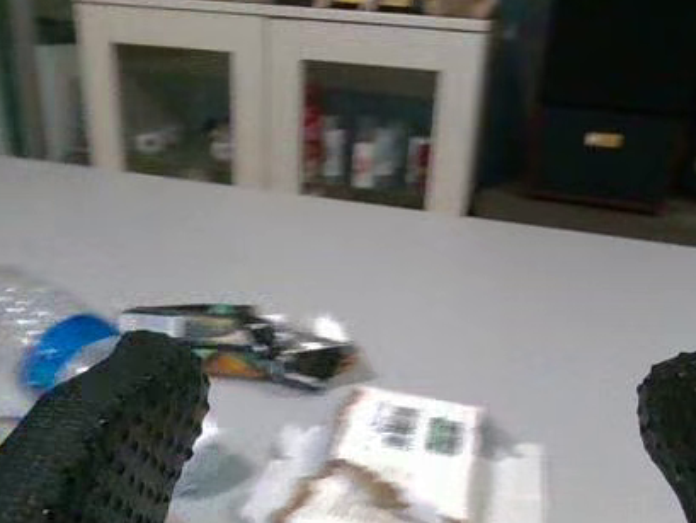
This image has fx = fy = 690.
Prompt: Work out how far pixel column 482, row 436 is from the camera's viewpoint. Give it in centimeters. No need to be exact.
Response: 30 cm

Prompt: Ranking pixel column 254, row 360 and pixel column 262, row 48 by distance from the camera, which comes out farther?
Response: pixel column 262, row 48

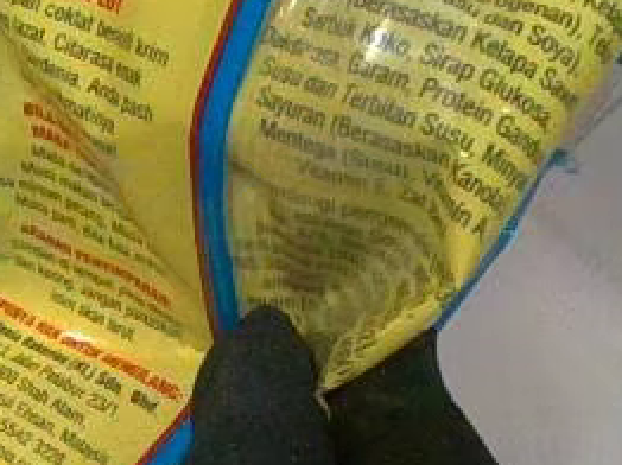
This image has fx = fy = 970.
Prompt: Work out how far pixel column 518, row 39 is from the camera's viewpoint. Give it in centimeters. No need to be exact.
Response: 8 cm

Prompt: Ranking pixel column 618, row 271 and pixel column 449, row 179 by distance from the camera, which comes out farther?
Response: pixel column 618, row 271

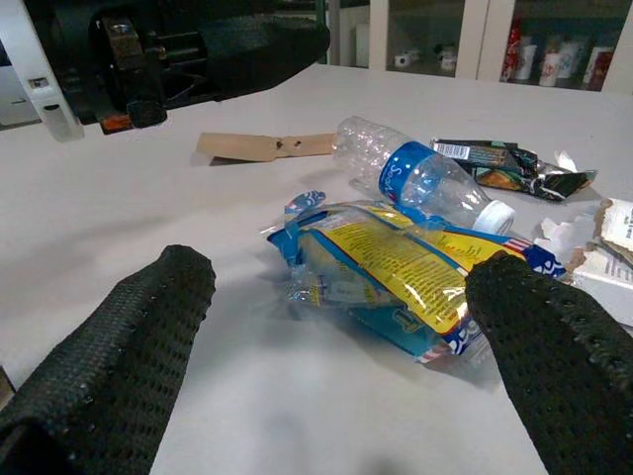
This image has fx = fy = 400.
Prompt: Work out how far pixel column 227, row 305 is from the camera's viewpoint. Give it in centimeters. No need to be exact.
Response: 23 cm

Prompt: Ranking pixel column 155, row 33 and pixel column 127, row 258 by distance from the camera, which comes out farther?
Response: pixel column 127, row 258

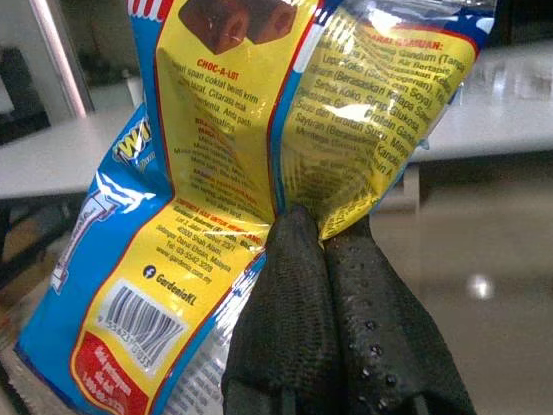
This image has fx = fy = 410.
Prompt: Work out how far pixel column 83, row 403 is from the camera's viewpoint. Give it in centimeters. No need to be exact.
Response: 11 cm

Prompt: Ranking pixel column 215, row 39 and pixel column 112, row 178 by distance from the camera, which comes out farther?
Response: pixel column 112, row 178

